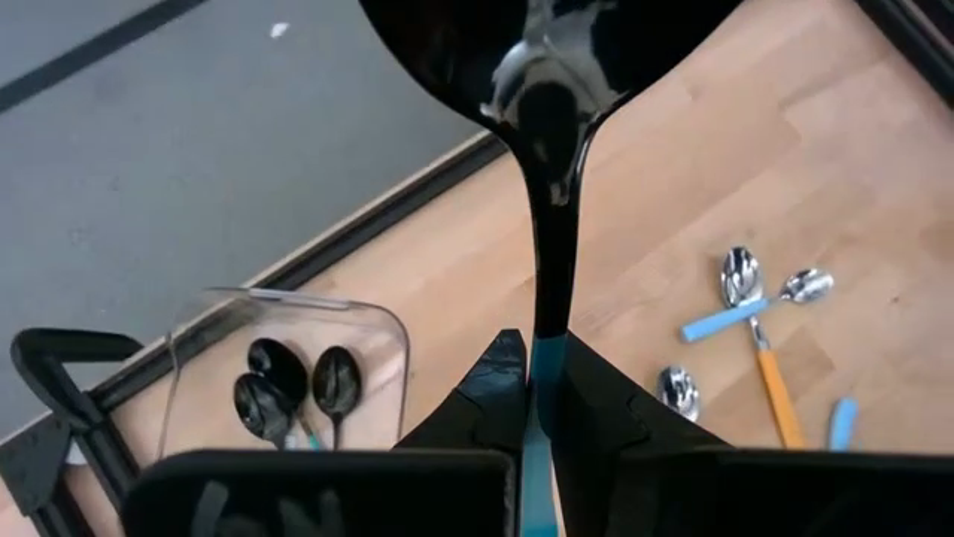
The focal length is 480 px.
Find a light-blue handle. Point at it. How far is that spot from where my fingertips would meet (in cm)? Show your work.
Where the fingertips would meet: at (525, 357), depth ≈ 11.0 cm
Light-blue handle: at (710, 325), depth ≈ 43.9 cm
Ahead = object depth − fingertip depth = 43.9 − 11.0 = 32.9 cm
Right of the fingertips ≈ 19.9 cm
Down from the fingertips ≈ 3.0 cm
Distance = √(ahead² + right² + down²) = √(32.9² + 19.9² + 3.0²) = 38.6 cm
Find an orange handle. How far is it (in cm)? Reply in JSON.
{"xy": [786, 418], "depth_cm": 43.3}
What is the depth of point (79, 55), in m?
1.319
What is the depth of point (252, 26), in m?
1.364
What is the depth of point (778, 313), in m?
0.453
